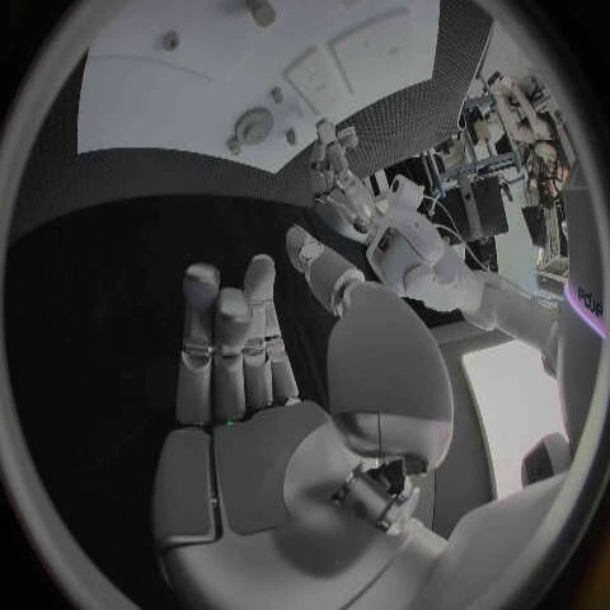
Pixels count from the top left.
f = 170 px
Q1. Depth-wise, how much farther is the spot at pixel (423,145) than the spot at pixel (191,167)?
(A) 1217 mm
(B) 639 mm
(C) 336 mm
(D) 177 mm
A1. (D)

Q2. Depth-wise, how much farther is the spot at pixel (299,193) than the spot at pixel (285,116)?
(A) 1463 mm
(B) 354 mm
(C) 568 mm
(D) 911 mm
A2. (B)

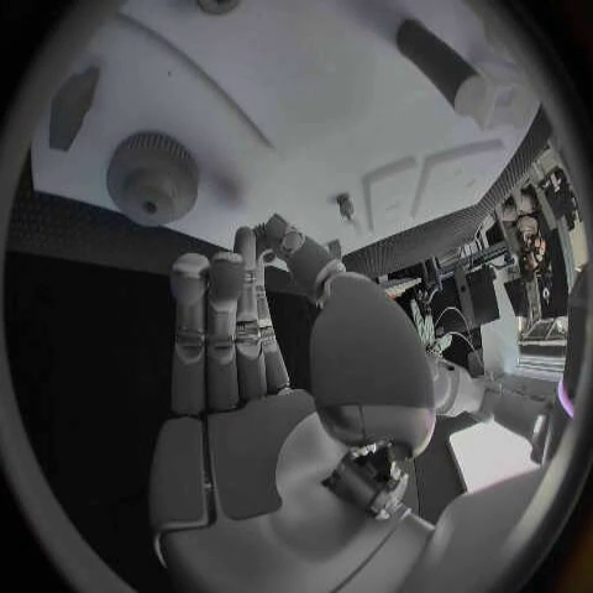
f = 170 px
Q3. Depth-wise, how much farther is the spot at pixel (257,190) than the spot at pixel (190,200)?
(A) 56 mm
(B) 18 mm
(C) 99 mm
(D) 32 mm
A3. (D)

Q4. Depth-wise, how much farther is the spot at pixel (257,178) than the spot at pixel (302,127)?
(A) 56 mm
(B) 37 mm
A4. (B)

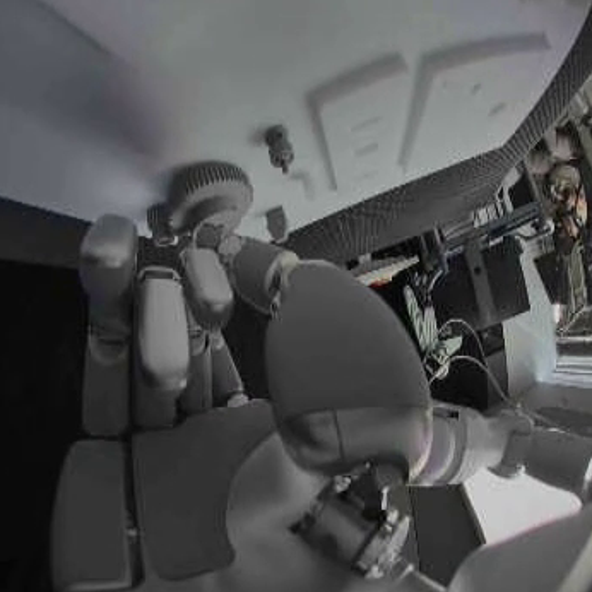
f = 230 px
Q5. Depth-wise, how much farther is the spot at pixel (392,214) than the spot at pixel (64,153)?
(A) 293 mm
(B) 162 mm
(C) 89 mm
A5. (A)

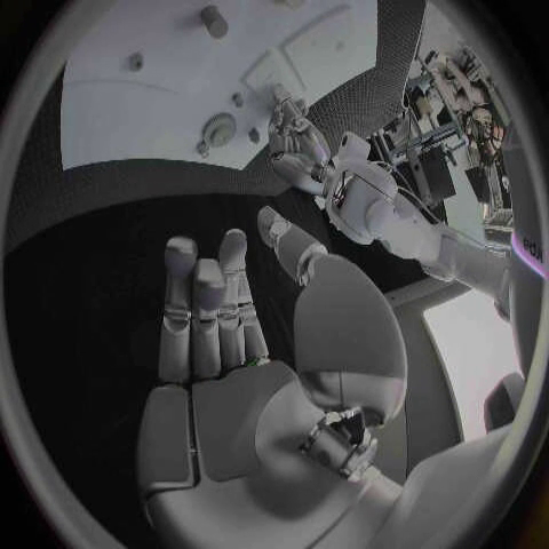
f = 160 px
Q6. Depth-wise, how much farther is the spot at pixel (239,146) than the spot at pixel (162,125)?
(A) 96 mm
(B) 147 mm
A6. (B)

